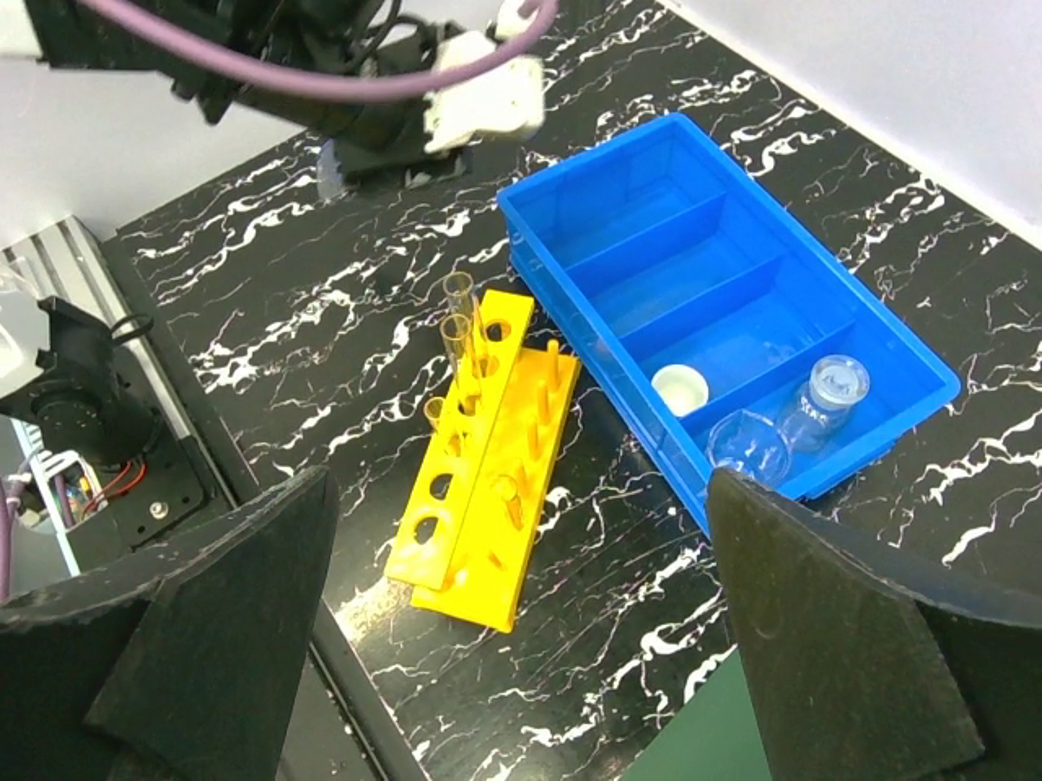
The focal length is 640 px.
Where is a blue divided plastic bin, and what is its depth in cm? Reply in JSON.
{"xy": [653, 251], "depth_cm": 58.7}
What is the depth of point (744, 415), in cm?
45.7
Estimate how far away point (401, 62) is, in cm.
38.7
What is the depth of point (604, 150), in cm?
57.6
